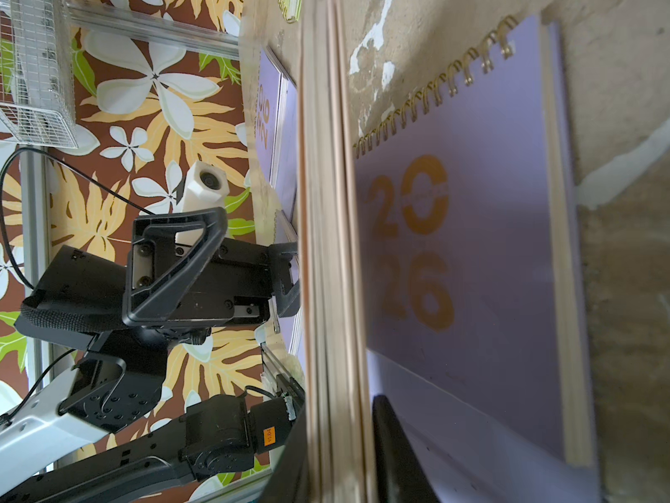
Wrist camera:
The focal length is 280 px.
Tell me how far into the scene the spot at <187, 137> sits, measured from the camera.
It's about 71.2 centimeters away.
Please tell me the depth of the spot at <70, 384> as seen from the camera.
The spot at <70, 384> sits about 28.2 centimeters away.
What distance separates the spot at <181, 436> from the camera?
Roughly 38.2 centimeters.
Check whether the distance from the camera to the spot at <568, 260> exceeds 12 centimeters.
No
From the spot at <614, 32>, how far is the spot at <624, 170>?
Roughly 3.8 centimeters in a straight line.
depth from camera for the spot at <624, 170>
That's 8.1 centimeters.
